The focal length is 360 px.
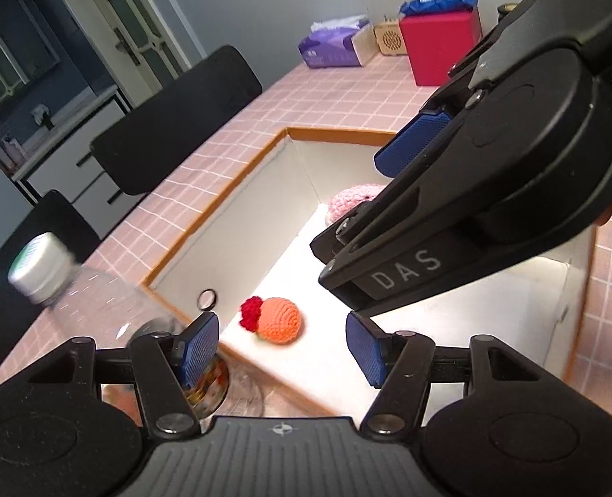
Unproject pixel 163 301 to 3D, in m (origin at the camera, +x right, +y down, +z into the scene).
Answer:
(-0.112, 0.043, 0.268)

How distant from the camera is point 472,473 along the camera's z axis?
0.142 feet

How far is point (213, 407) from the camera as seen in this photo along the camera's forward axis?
0.224m

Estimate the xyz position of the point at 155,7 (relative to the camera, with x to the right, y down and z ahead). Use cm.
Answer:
(-49.2, -80.3, 92.6)

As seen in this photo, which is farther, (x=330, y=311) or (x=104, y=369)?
(x=330, y=311)

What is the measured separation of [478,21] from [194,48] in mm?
934

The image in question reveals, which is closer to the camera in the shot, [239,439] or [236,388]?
[239,439]

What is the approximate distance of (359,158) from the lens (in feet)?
1.062

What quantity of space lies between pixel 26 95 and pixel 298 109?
2017mm

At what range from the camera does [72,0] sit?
45.92 inches

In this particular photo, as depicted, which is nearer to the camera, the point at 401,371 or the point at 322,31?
the point at 401,371

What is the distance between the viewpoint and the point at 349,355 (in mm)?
288

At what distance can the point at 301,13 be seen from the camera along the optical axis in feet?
2.378

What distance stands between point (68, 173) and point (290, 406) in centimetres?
182.3

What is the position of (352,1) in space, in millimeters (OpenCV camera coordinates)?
(107, -518, 626)

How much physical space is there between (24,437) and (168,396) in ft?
0.107

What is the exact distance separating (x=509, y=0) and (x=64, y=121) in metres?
2.188

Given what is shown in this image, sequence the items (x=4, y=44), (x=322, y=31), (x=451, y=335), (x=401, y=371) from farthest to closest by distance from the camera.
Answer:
(x=4, y=44) > (x=322, y=31) > (x=451, y=335) > (x=401, y=371)

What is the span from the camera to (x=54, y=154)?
145.1cm

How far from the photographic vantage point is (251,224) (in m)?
0.343

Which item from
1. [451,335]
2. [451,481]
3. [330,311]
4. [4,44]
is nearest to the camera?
[451,481]

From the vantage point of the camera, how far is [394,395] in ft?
0.232

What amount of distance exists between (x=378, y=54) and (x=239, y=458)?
0.782m
